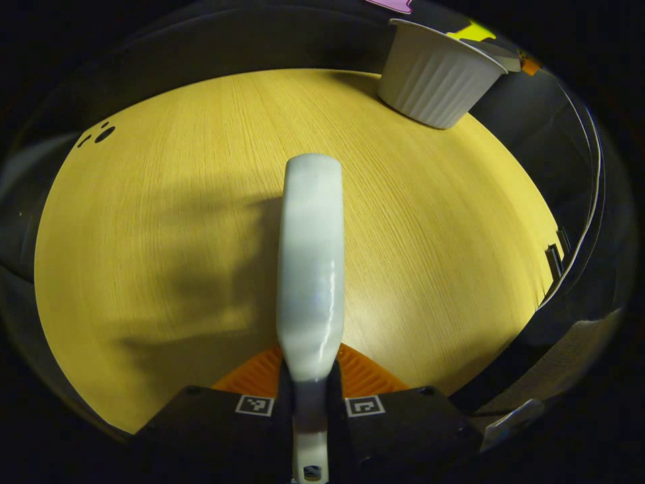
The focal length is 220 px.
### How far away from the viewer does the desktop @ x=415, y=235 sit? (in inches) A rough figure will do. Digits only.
8

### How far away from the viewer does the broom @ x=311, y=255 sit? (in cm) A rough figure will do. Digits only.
10

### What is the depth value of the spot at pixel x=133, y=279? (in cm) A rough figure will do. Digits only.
13

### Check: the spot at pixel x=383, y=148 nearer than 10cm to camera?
no

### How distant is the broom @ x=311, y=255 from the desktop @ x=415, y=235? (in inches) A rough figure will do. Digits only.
5

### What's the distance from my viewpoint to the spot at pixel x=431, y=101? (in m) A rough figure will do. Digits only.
0.22

